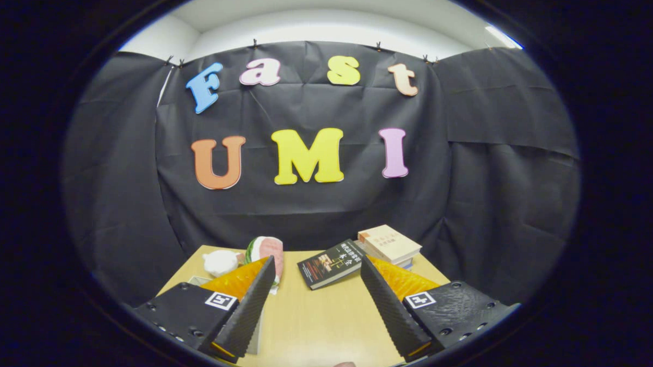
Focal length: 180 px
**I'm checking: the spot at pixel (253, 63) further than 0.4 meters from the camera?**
yes

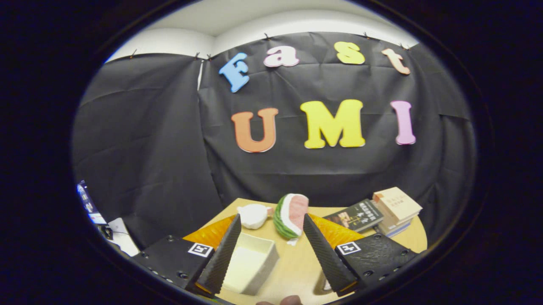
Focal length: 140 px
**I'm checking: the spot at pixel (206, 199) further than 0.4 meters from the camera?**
yes

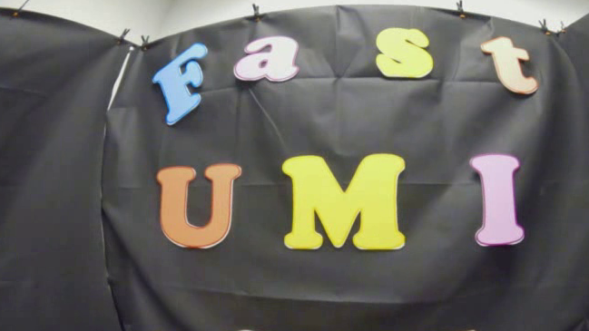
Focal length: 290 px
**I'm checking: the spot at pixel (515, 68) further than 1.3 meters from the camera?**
no

